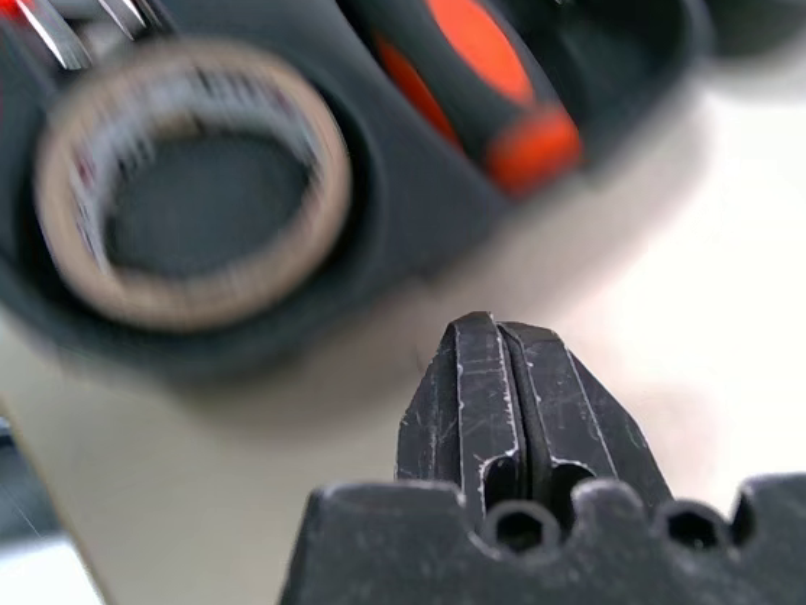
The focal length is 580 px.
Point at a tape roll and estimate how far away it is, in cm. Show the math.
Pixel: (178, 89)
Endpoints: (50, 249), (333, 118)
Apparent size = √((333 - 50)² + (249 - 118)²) = 312 px
Actual size ≈ 5.9 cm
Depth = focal length · actual size / apparent size = 580 · 5.9 / 312 = 11.0 cm
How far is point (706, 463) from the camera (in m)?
0.116
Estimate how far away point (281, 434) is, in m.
0.109
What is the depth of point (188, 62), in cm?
11.8
